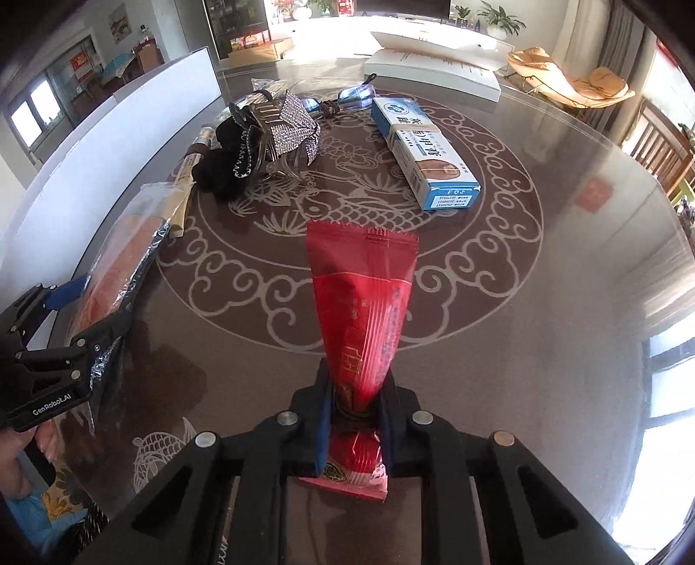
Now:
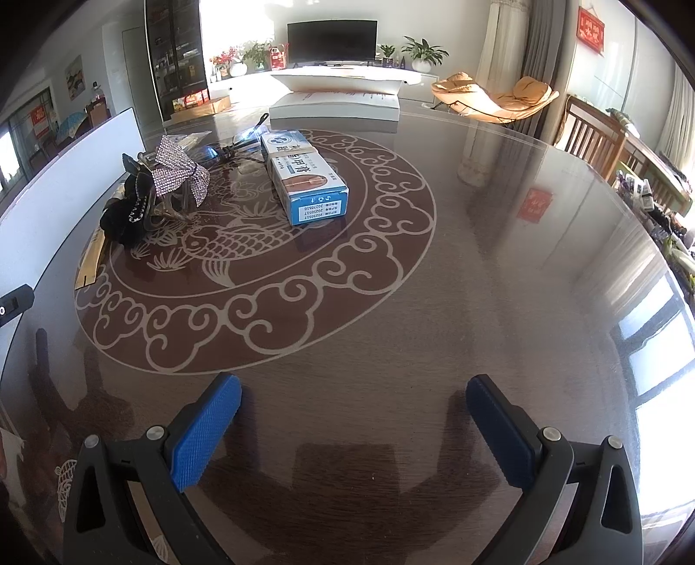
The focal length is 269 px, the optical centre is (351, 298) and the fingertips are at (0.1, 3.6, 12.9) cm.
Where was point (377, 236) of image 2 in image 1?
[498, 237]
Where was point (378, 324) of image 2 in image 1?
[499, 326]
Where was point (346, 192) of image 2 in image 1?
[478, 189]
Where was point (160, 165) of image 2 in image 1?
[283, 122]
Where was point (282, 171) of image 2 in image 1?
[413, 149]
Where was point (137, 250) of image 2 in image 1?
[237, 205]
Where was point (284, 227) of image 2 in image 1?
[413, 209]
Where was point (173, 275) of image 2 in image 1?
[292, 242]
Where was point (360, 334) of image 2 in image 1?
[485, 334]
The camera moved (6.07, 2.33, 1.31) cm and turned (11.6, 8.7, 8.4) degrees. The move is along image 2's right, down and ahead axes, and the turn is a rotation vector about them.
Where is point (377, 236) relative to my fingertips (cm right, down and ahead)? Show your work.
Match in image 1: (498, 237)
Lens distortion: too large to triangulate
Estimated depth ≈ 19.2 cm
Right of the camera = (x − centre x) × depth ÷ focal length = (377 − 351) × 19.2 ÷ 269 = 1.9 cm
Down from the camera = (y − centre y) × depth ÷ focal length = (236 − 298) × 19.2 ÷ 269 = -4.4 cm
From the fingertips = (right, down, depth) − fingertips = (1.9, -4.4, 19.2) − (0.1, 3.6, 12.9) = (1.8, -8.0, 6.3) cm
If I closed now, would that point be between the fingertips? no
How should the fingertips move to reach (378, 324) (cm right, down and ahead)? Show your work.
Match in image 1: (499, 326)
Lens distortion: too large to triangulate
Estimated depth ≈ 15.0 cm
Right of the camera = (x − centre x) × depth ÷ focal length = (378 − 351) × 15.0 ÷ 269 = 1.5 cm
Down from the camera = (y − centre y) × depth ÷ focal length = (324 − 298) × 15.0 ÷ 269 = 1.4 cm
From the fingertips = (right, down, depth) − fingertips = (1.5, 1.4, 15.0) − (0.1, 3.6, 12.9) = (1.4, -2.2, 2.1) cm
If I closed now, would that point be between the fingertips? no
